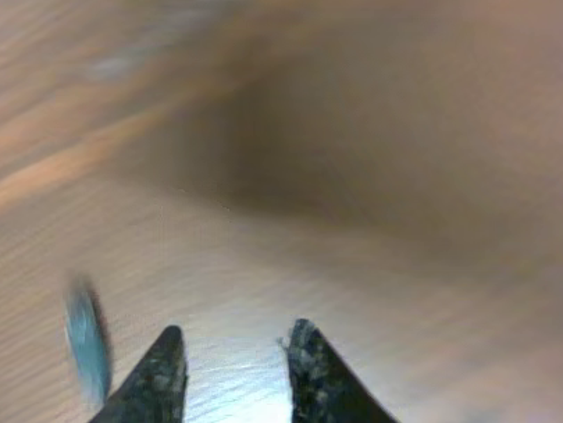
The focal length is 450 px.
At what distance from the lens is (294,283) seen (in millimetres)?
211

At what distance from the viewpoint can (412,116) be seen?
0.218 metres

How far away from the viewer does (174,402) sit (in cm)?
7.3

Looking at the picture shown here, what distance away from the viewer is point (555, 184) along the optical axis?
214mm

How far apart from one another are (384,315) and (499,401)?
59 mm

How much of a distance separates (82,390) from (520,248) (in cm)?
21.1

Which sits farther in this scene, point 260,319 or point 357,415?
point 260,319

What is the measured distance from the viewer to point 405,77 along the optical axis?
0.720ft

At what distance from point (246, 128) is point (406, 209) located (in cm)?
8.3

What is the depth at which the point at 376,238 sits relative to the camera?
21.2cm

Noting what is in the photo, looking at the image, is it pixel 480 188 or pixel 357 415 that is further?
pixel 480 188

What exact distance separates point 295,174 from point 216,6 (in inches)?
3.74

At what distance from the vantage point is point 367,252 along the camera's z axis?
0.212 m

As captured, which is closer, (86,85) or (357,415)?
(357,415)

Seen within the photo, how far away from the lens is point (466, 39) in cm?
22.1

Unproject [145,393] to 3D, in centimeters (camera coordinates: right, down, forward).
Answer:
(-2.0, 2.7, 6.6)

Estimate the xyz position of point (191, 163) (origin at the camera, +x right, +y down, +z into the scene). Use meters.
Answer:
(-0.044, -0.023, 0.216)

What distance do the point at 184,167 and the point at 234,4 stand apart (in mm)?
86

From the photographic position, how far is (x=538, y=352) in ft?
0.679

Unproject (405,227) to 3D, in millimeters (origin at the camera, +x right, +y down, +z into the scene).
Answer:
(55, 7, 213)
